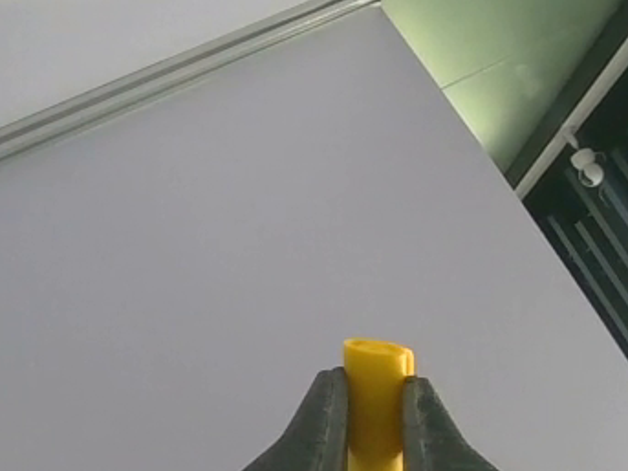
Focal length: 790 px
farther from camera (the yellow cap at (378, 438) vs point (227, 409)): point (227, 409)
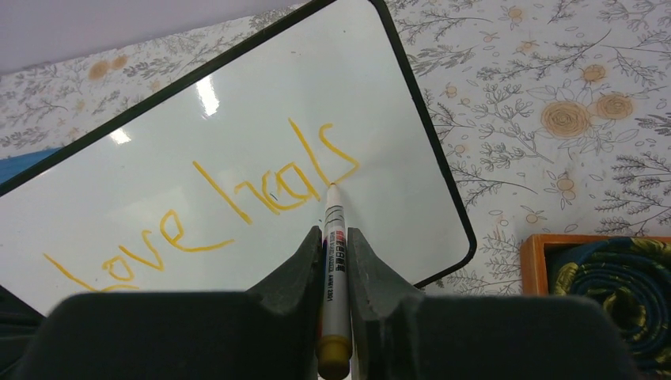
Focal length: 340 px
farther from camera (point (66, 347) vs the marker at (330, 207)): the marker at (330, 207)
